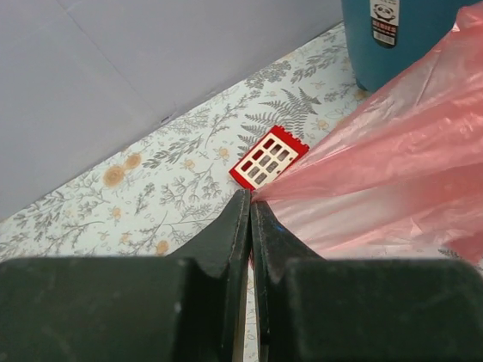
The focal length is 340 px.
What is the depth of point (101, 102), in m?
0.501
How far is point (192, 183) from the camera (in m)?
0.516
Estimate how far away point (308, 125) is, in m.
0.504
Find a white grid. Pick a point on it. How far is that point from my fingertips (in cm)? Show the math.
Where the fingertips would meet: at (250, 199), depth ~ 14.9 cm
White grid: at (271, 156), depth ~ 46.1 cm
Ahead = object depth - fingertip depth = 46.1 - 14.9 = 31.2 cm
Right of the fingertips ~ 2.5 cm
Down from the fingertips ~ -2.2 cm
Straight-line distance = sqrt(ahead**2 + right**2 + down**2) = sqrt(31.2**2 + 2.5**2 + (-2.2)**2) = 31.4 cm
